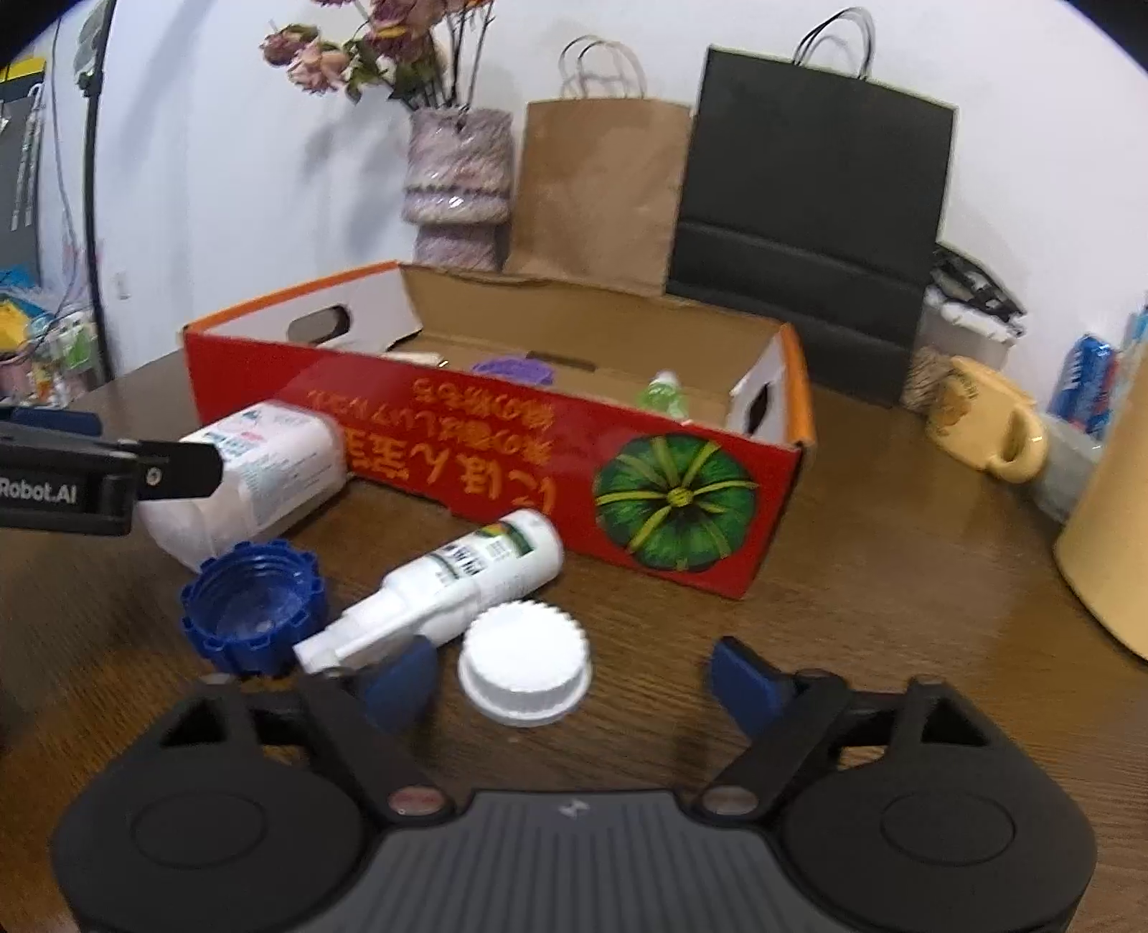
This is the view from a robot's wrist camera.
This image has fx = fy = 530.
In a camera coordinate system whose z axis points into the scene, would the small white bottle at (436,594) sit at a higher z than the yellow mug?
no
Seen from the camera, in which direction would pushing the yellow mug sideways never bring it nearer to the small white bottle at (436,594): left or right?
right
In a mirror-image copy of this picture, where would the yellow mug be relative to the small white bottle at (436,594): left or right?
left
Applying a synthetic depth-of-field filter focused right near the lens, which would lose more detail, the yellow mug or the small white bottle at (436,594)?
the yellow mug
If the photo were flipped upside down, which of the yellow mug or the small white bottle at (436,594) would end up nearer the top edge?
the small white bottle
